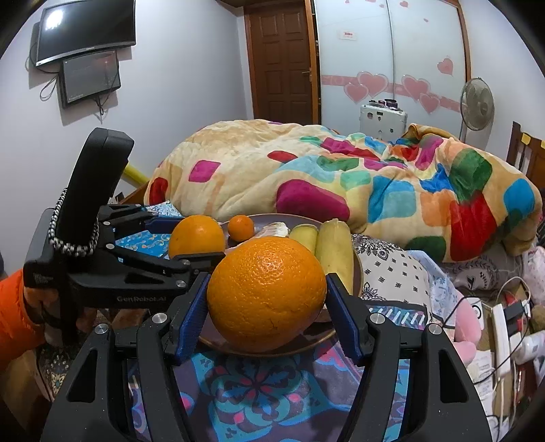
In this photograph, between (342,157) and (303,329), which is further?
(342,157)

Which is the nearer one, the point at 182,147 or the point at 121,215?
the point at 121,215

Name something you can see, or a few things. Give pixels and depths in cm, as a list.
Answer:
- plate [308, 340]: 14.0 cm
- colourful blanket [340, 180]: 47.9 cm

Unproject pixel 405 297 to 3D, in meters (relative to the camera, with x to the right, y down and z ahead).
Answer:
(0.141, 0.072, 0.170)

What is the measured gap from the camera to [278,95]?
7.443 ft

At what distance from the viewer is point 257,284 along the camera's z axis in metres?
0.09

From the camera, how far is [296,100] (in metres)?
2.23

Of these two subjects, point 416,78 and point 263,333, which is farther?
point 416,78

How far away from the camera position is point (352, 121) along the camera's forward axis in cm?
164.4

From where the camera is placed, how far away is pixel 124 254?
0.394 ft

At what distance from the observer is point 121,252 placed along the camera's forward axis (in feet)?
0.40

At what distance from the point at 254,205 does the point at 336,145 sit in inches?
22.00

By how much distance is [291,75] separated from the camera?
80.90 inches

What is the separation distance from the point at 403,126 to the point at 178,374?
1.72 metres

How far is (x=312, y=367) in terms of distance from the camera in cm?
13.7

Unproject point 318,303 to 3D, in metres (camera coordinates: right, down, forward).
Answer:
(0.026, 0.039, 0.098)

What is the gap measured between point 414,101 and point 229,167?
5.962 feet
